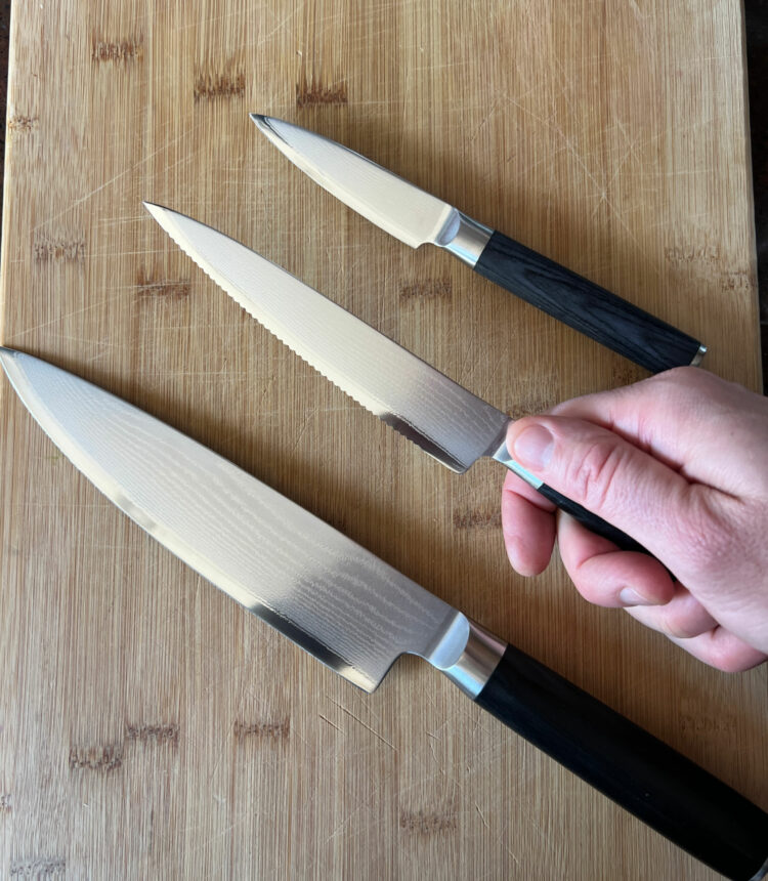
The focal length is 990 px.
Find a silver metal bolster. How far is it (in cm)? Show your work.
Pixel: (476, 661)
Endpoints: (462, 690), (489, 632)
Size in the image = √((489 - 462)² + (690 - 632)²) = 64 px
Physical size ≈ 2.5 cm
Depth = focal length × physical size / size in the image = 990 × 2.5 / 64 = 38.7 cm
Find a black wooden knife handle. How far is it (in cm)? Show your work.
Pixel: (587, 305)
Endpoints: (482, 252), (693, 363)
Size in the image = √((693 - 482)² + (363 - 252)²) = 238 px
Physical size ≈ 9.7 cm
Depth = focal length × physical size / size in the image = 990 × 9.7 / 238 = 40.3 cm
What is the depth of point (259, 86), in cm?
43.9
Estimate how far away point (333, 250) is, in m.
0.429
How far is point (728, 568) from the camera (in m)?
0.336
